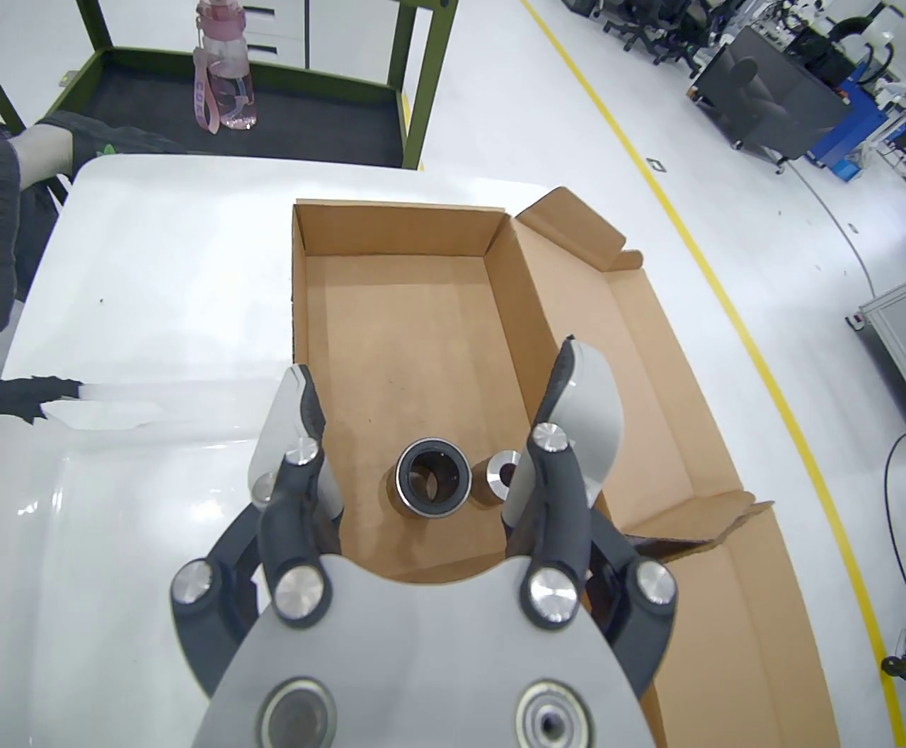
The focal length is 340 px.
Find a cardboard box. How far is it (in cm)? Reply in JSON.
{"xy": [432, 320], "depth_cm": 35.5}
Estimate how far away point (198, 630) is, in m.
0.061
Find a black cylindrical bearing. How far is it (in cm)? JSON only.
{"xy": [432, 476], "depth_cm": 26.6}
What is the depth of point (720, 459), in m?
0.381
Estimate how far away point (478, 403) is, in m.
0.328
